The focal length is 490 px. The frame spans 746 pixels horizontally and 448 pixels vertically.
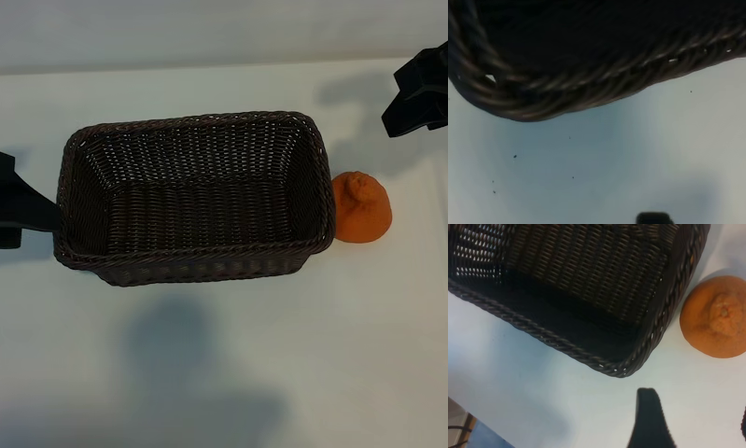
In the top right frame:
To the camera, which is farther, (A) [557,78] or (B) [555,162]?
(B) [555,162]

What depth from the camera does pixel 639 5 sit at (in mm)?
177

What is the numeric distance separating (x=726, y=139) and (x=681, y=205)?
1.75 inches

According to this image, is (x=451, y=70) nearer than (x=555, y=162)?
Yes

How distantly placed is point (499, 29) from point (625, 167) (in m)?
0.091

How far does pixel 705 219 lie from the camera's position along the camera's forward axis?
10.53 inches

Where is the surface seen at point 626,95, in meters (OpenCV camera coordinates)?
(0.008, -0.005, 0.133)

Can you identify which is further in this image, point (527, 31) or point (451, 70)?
point (527, 31)

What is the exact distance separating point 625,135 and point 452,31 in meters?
0.120

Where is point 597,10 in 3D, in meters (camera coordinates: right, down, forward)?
(0.000, -0.036, 0.173)

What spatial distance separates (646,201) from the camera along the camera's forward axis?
23.2cm

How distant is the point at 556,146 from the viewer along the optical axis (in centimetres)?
19.1

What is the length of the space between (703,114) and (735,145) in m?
0.037

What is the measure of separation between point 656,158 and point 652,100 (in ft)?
0.093

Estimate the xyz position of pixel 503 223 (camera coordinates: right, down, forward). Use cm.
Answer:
(-3.5, 4.1, 18.2)

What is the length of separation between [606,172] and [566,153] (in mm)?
25

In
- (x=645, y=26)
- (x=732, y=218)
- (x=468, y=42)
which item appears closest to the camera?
(x=468, y=42)

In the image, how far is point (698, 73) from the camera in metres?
0.237

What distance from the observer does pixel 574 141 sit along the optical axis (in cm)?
19.6

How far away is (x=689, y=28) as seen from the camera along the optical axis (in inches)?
5.87

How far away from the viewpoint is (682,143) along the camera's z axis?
0.790 ft

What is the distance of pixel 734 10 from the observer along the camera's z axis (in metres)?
0.166

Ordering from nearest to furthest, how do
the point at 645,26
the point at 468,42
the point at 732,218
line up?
1. the point at 468,42
2. the point at 645,26
3. the point at 732,218
